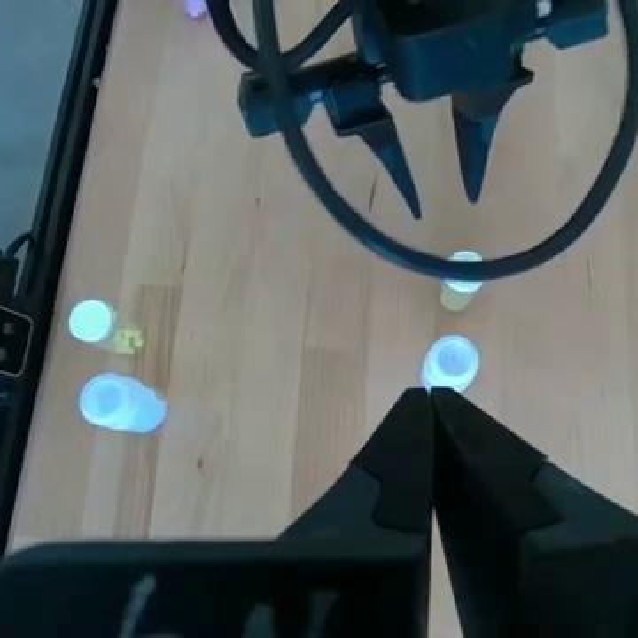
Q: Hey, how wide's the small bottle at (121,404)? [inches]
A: Something like 1.3 in.
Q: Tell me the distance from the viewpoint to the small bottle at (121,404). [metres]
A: Depth: 0.346 m.
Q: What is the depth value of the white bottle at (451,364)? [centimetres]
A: 34.6 cm from the camera.
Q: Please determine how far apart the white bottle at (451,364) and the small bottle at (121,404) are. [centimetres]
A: ~20.4 cm
